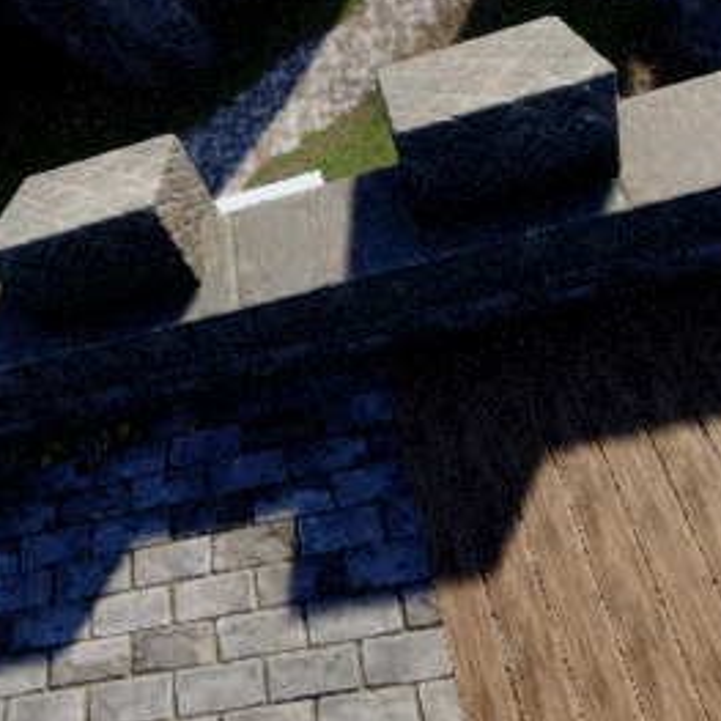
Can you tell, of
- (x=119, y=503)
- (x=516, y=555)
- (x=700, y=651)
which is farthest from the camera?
(x=119, y=503)

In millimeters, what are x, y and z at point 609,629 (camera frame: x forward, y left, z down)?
(5945, -1349, 1442)

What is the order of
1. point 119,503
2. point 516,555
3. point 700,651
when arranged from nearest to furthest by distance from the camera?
point 700,651
point 516,555
point 119,503

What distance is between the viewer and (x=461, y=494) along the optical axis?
6.49m

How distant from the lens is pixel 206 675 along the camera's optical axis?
247 inches

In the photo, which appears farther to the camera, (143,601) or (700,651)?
(143,601)

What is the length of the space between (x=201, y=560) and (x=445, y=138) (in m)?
3.44

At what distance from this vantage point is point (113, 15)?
2166cm

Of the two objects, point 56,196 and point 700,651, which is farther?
point 56,196

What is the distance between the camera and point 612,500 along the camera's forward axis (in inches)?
247

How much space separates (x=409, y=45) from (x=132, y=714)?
768 inches

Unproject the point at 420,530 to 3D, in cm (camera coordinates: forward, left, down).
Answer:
(644, -33, 104)

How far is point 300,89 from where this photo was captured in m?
23.2

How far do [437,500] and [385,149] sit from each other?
53.2 ft

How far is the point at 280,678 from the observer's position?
243 inches

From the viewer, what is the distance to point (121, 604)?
6.61 meters

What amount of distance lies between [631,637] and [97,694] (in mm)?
3394

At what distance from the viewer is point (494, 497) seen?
6419 millimetres

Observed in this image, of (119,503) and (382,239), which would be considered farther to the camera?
(119,503)

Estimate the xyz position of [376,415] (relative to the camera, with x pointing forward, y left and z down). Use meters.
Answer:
(6.89, -0.06, 0.34)

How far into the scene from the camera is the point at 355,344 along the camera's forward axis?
6.92 meters

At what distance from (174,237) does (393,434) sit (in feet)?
7.09

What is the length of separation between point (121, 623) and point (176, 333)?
2038mm
